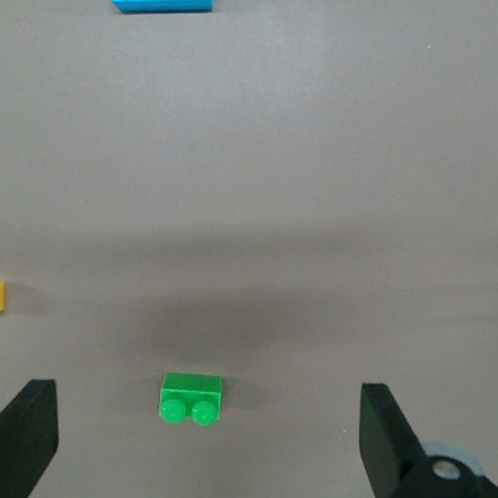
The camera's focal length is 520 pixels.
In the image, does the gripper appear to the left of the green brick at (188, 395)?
no
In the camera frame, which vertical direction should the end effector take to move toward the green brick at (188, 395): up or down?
down
